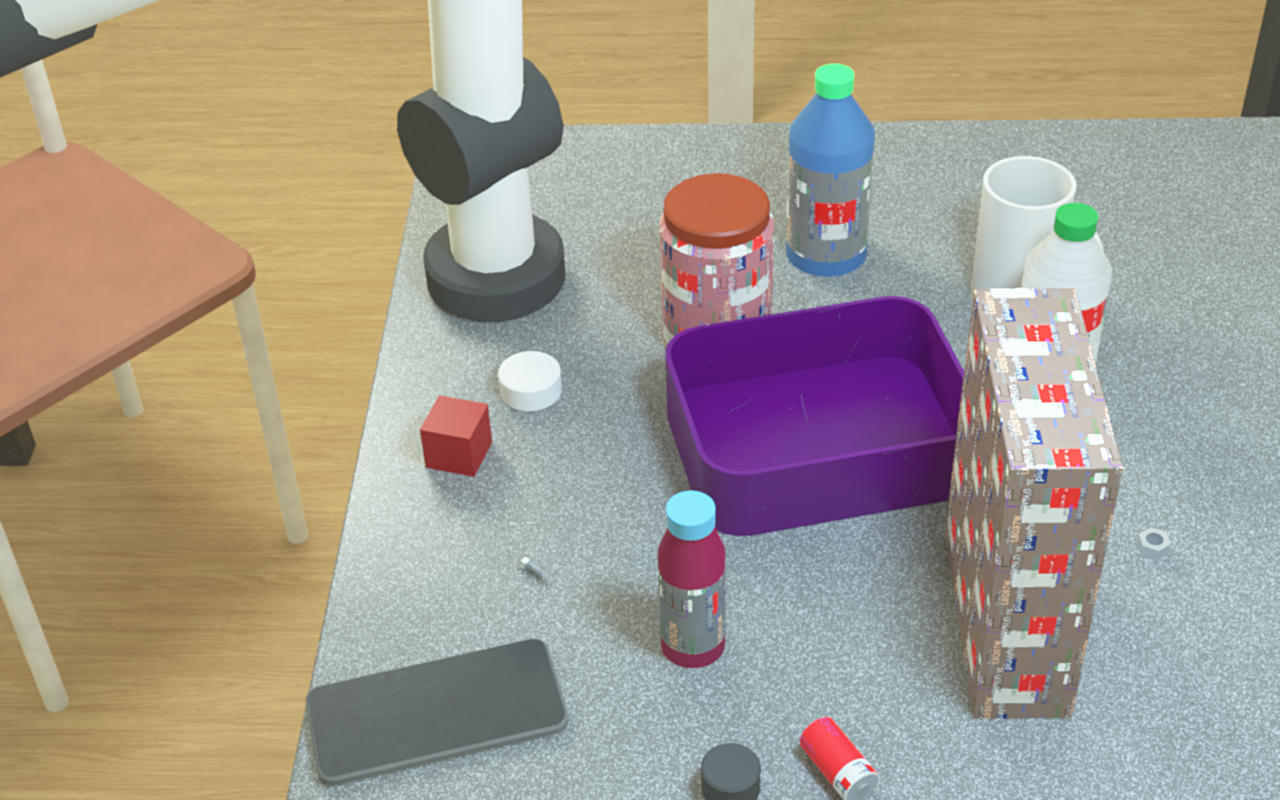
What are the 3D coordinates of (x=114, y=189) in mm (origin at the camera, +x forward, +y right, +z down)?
(2252, -654, -262)

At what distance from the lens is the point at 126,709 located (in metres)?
2.224

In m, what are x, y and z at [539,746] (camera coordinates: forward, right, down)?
(1.146, -0.064, 0.220)

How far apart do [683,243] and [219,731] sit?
1.137 metres

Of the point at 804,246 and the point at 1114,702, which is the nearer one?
the point at 1114,702

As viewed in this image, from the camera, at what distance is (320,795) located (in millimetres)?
1123

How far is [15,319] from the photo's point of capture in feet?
6.777

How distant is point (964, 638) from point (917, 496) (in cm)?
13.5

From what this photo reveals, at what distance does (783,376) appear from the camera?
55.03 inches

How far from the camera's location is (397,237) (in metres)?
2.929

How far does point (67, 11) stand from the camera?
1.280 m

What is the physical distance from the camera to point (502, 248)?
4.725ft

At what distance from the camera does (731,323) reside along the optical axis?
1357 mm

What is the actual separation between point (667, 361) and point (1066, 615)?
37.3 cm

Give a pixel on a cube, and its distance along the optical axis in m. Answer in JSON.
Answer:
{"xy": [456, 436], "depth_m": 1.306}

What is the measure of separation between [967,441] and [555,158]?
60.6 centimetres

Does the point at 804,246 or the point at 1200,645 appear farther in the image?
the point at 804,246

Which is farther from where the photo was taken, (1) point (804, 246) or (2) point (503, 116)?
(1) point (804, 246)
